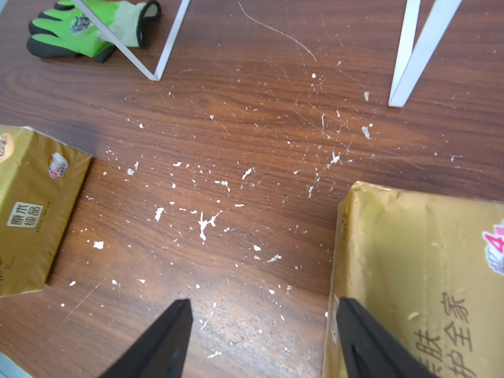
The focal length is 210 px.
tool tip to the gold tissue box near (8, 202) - 0.280 m.
